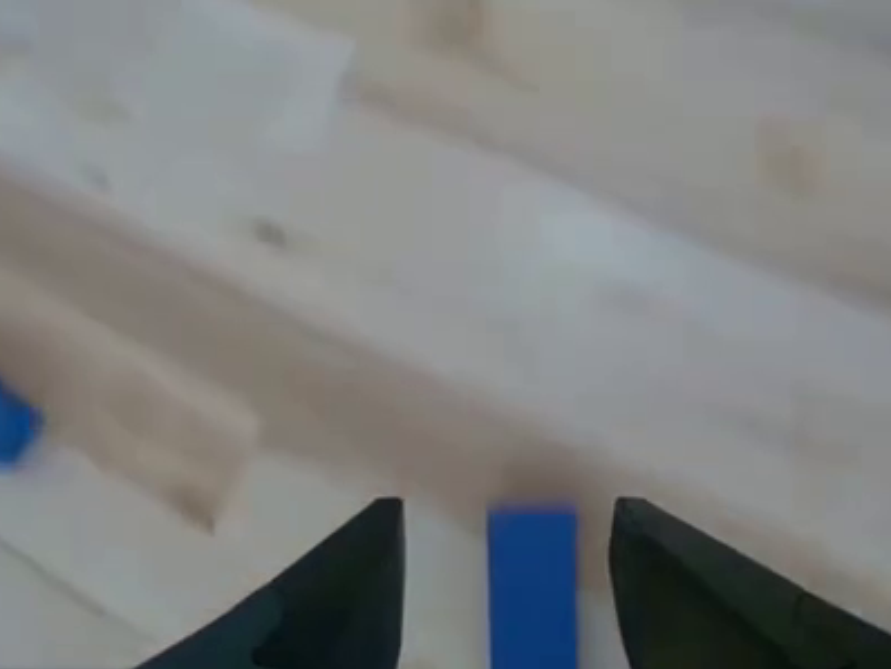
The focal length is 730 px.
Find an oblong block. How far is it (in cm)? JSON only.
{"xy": [533, 634], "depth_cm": 20.8}
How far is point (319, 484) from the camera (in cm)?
24.0
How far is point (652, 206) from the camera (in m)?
0.217
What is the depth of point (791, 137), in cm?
20.8
